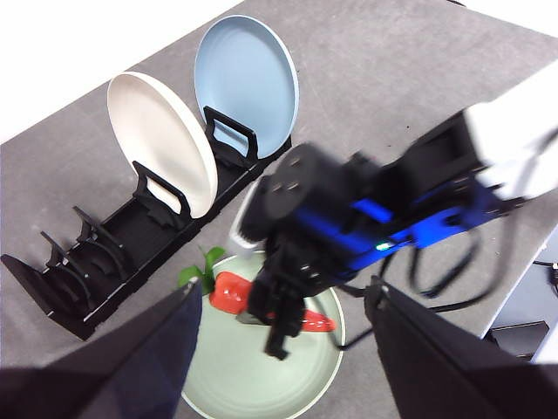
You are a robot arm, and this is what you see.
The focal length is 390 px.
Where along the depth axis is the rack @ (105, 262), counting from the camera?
Judging by eye, the rack @ (105, 262) is 52.8 cm from the camera.

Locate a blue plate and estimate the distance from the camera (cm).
(243, 75), 59.1 cm

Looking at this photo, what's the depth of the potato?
I don't see any potato in this image.

